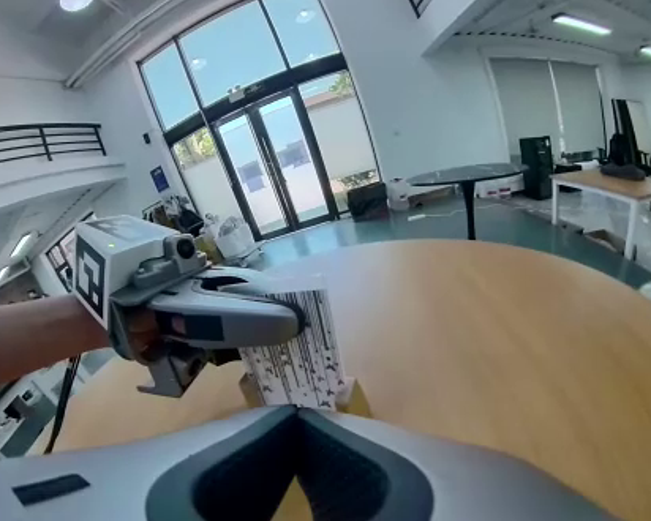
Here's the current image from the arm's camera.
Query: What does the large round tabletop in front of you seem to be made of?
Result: It seems to be made of light-coloured wood or a wood-look laminate.
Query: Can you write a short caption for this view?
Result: A hand-held gripper reaches over a table towards a patterned white object in a bright, high-ceilinged room.
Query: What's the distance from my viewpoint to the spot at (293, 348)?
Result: 0.16 m
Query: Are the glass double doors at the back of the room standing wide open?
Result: No, the glass double doors look closed.
